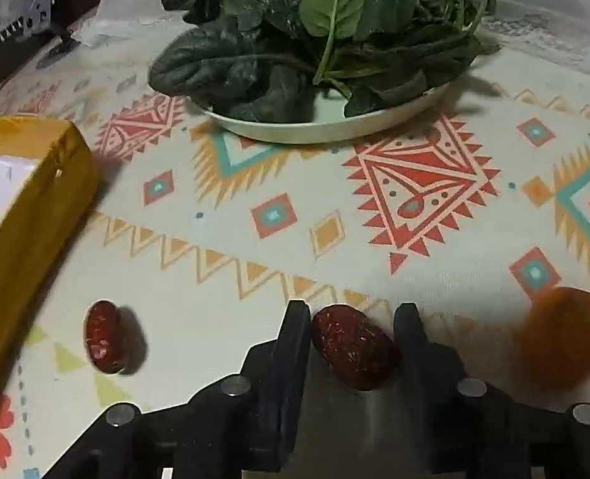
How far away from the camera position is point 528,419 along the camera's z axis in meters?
0.06

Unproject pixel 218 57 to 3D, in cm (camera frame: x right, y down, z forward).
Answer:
(-3.9, -8.6, 16.8)

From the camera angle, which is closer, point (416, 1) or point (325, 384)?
point (325, 384)

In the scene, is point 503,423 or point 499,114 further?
point 499,114

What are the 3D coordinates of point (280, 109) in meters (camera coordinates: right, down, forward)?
(-0.008, -0.062, 0.177)

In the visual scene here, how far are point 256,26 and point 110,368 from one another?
16.1cm

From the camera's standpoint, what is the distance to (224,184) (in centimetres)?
18.5

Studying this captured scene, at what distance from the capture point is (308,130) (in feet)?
0.56

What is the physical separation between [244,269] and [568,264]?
133mm

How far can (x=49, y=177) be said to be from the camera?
0.16 meters

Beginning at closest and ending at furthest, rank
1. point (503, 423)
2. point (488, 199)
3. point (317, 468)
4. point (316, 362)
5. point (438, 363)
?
point (503, 423), point (438, 363), point (317, 468), point (316, 362), point (488, 199)

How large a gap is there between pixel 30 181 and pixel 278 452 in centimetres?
16.5

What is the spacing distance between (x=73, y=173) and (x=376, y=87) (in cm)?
15.8

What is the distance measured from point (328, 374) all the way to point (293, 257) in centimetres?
5.0

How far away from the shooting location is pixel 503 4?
0.20 m

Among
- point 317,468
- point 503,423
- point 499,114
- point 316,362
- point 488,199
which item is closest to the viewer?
point 503,423

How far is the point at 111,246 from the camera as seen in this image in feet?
0.58

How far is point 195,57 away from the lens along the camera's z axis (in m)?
0.17

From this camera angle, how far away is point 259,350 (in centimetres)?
9.7

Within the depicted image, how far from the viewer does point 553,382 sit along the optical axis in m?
0.09

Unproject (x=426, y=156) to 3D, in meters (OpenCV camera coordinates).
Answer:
(0.061, -0.039, 0.171)

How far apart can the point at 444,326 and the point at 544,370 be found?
4.0 centimetres

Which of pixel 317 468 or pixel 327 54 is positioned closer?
pixel 317 468
